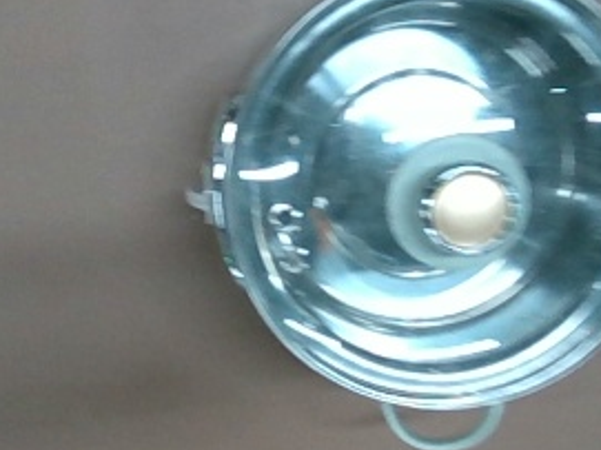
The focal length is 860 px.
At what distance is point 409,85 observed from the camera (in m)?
0.550

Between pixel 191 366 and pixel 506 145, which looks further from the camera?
pixel 191 366

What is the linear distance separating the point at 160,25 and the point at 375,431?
0.321 metres

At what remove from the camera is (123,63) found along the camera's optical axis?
1.888 feet

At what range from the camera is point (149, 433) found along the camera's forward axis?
2.017ft

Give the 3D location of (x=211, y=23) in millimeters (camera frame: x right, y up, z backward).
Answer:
(-59, 132, -573)

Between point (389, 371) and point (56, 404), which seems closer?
point (389, 371)

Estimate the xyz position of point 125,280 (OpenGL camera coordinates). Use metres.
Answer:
(-0.123, -0.039, -0.598)

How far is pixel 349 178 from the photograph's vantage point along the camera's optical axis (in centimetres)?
54.6

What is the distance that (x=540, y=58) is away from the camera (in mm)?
515

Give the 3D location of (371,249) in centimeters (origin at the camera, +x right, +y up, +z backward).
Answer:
(4.4, -1.6, -53.8)

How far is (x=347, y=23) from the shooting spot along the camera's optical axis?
465mm

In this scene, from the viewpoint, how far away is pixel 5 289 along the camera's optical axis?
59.6 cm

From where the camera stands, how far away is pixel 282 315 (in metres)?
0.464

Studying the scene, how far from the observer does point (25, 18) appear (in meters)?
0.570

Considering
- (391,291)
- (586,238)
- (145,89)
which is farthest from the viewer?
(145,89)

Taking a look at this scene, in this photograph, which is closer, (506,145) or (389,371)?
(389,371)

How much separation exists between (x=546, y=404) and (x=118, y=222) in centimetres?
33.3

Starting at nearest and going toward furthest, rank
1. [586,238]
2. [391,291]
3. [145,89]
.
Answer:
[586,238] < [391,291] < [145,89]

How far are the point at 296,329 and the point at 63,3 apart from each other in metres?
0.274

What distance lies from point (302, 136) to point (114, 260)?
164 millimetres

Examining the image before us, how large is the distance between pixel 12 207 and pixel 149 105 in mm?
119

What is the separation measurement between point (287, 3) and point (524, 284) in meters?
0.237
